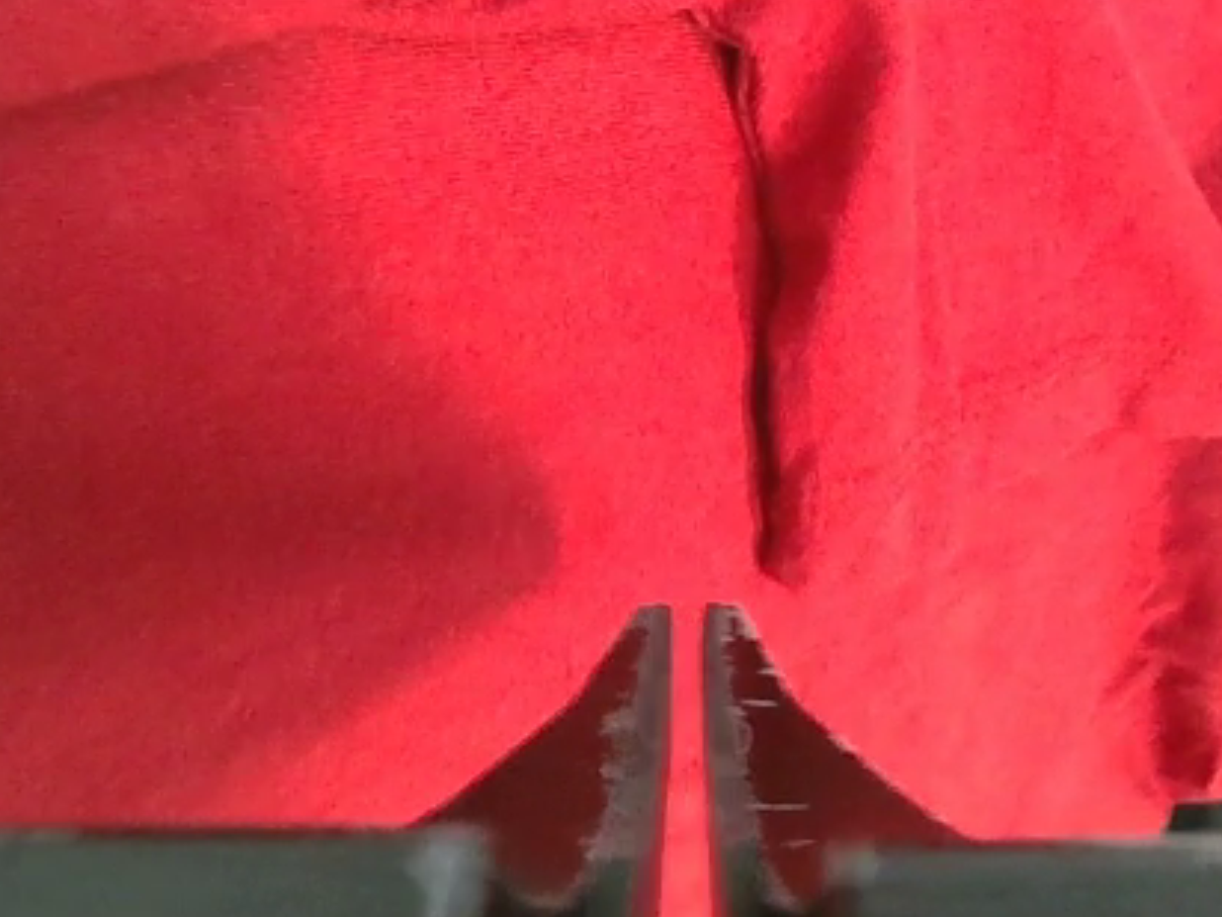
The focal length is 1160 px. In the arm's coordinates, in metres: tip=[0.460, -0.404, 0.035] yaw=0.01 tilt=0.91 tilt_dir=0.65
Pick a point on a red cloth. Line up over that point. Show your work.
Red cloth: pixel (351, 232)
Spot straight below the gripper: (591, 587)
Error right in the image ≈ -0.029 m
Error up in the image ≈ 0.053 m
Image right, in the arm's axes = (cos(yaw), sin(yaw)) = (cos(0.01), sin(0.01)) = (1.000, 0.010)
Image up, in the arm's axes = (-sin(yaw), cos(yaw)) = (-0.010, 1.000)
Move = error right × image right + error up × image up = -0.029 × (1.000, 0.010) + 0.053 × (-0.010, 1.000) = (-0.030, 0.053) m
Goal = tip + move = (0.460, -0.404) + (-0.030, 0.053) = (0.430, -0.351) m
Distance to move = √((-0.030)² + 0.053²) = 0.061 m
Already lined up (within 0.02 m)? 0.061 ≥ 0.02, so no
